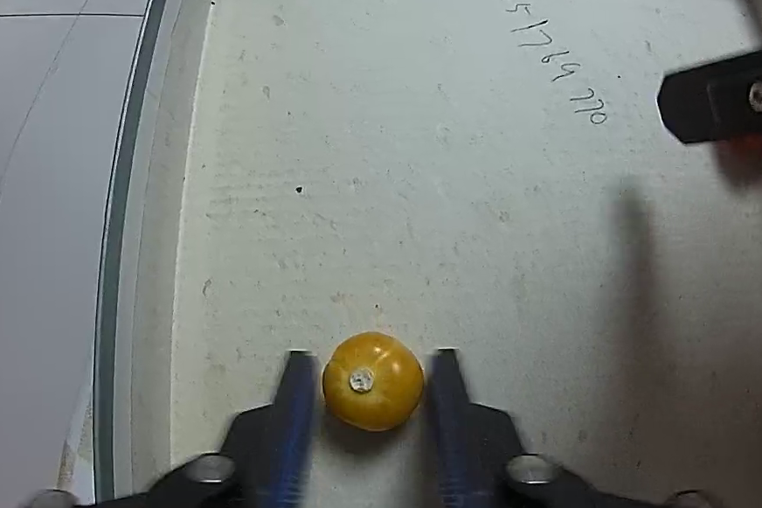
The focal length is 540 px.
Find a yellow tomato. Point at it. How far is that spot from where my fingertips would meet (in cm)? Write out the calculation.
Where the fingertips would meet: pixel (372, 367), depth ≈ 13.1 cm
Yellow tomato: pixel (370, 378), depth ≈ 11.2 cm
Ahead = object depth − fingertip depth = 11.2 − 13.1 = -1.9 cm
Right of the fingertips ≈ -0.1 cm
Down from the fingertips ≈ -0.3 cm
Straight-line distance = √(ahead² + right² + down²) = √((-1.9)² + (-0.1)² + (-0.3)²) = 1.9 cm
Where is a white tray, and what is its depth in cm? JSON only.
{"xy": [379, 46], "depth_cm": 15.8}
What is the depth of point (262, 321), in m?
0.139
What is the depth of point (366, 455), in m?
0.126
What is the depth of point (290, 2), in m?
0.166
